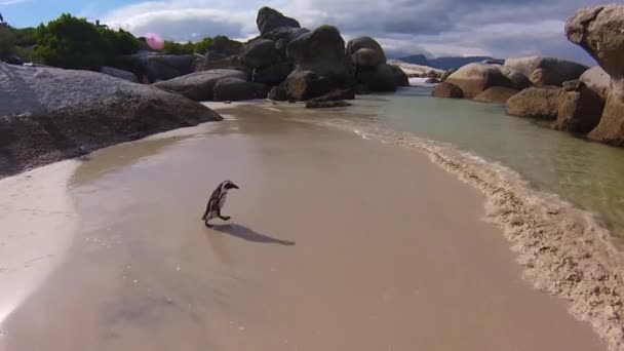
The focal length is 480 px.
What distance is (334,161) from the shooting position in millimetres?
7688

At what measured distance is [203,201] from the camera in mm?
5516

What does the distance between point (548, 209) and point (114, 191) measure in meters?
5.10

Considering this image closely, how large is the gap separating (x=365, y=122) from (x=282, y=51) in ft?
49.4

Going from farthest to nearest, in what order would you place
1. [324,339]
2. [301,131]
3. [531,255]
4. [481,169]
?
1. [301,131]
2. [481,169]
3. [531,255]
4. [324,339]

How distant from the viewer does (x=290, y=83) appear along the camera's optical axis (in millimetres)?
22422

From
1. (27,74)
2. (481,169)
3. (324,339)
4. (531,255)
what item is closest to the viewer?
(324,339)

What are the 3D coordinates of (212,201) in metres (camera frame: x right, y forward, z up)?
(-0.98, 4.78, -0.26)

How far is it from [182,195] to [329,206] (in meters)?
1.78

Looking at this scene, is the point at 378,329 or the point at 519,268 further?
the point at 519,268

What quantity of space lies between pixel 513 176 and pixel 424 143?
2895 mm

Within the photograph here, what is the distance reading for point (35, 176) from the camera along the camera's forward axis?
6.69 m

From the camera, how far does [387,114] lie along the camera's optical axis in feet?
51.2

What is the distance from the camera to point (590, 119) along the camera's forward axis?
12.0 meters

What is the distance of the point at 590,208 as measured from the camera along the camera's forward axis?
555 centimetres

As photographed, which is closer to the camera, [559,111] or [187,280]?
[187,280]

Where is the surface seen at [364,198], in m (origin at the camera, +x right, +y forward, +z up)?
(0.62, 5.68, -0.27)

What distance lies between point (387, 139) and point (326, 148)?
6.06 feet

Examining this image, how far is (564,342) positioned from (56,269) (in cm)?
365

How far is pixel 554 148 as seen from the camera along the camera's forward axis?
32.0 feet

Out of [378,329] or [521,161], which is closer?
[378,329]

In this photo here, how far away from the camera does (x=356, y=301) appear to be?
11.0 ft

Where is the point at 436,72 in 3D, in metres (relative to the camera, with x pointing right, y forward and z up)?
(13.32, 51.47, 11.02)
